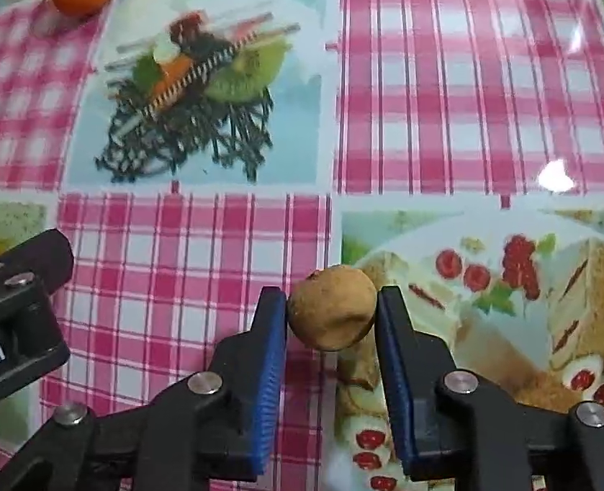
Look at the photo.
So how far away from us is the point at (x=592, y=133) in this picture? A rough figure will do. 14 cm
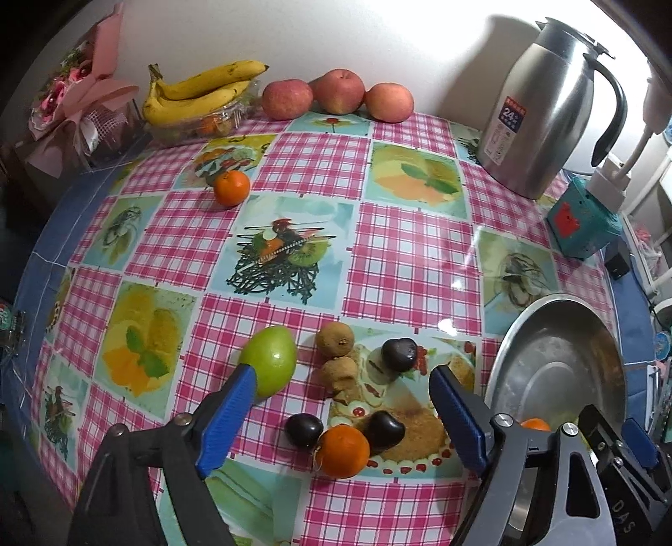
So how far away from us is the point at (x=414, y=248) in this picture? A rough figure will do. 23 cm
